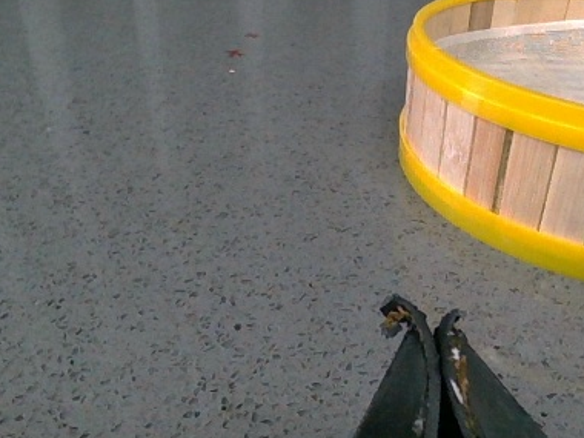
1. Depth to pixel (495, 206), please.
23.7 cm from the camera.
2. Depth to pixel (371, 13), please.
58.2 cm from the camera.
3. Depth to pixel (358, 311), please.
21.4 cm from the camera.
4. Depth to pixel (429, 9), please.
31.3 cm from the camera.
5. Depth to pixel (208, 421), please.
17.8 cm from the camera.
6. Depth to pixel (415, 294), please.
22.2 cm from the camera.
